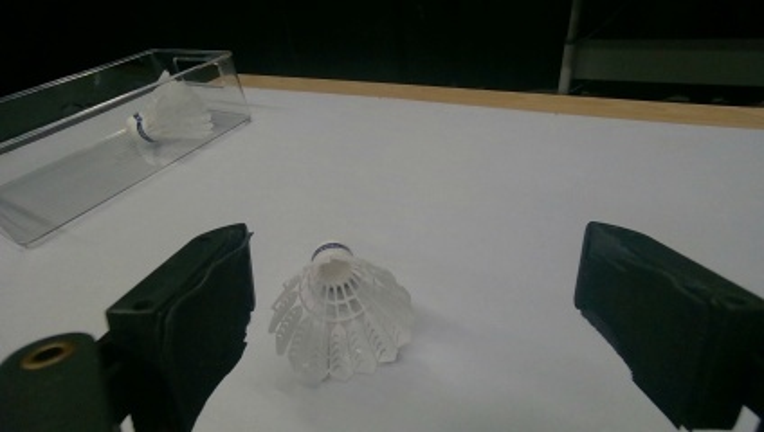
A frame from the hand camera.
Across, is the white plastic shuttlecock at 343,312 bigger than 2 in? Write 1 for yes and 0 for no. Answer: 1
